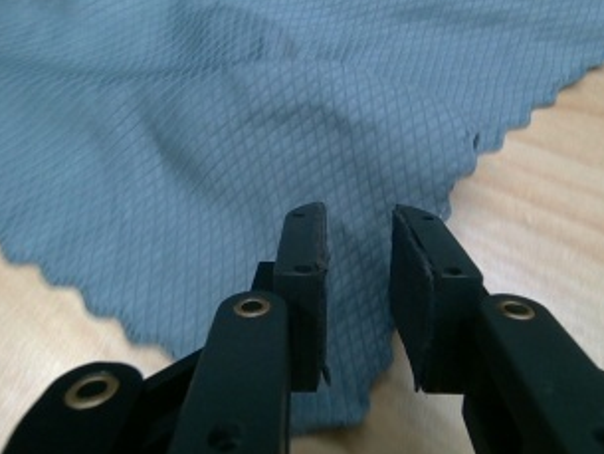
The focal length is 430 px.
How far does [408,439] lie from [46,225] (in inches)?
3.93

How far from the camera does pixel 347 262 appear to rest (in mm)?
100

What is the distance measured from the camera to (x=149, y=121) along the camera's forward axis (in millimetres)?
132

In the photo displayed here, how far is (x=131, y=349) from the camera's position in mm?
96

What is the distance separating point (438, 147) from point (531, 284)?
44mm

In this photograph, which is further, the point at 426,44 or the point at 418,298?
the point at 426,44

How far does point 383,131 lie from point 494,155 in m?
0.037

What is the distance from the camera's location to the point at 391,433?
0.097 meters

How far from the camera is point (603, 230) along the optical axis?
0.116 metres

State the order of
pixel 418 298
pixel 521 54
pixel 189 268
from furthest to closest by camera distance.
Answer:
pixel 521 54, pixel 189 268, pixel 418 298

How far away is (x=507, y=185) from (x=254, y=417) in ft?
0.344

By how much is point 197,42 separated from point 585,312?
15.3 cm

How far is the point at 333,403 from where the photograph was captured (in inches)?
3.44

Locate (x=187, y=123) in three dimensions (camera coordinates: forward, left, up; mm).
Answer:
(131, 34, 31)

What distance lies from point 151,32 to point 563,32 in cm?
14.9

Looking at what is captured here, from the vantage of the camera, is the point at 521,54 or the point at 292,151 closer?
the point at 292,151

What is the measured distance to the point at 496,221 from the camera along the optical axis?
0.389ft

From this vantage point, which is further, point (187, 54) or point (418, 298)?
point (187, 54)

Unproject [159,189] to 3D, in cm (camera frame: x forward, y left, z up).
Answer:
(11.5, 3.7, 1.0)

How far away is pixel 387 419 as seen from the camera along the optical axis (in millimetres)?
98

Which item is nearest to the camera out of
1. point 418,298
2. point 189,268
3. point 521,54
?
point 418,298

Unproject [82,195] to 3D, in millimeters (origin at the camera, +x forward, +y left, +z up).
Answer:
(116, 57, 8)

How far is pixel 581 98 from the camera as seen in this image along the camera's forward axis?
0.449ft
